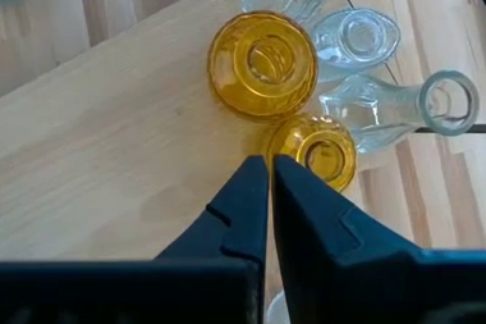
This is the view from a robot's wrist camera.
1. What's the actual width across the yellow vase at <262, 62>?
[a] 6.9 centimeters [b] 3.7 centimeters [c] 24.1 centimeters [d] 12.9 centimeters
[a]
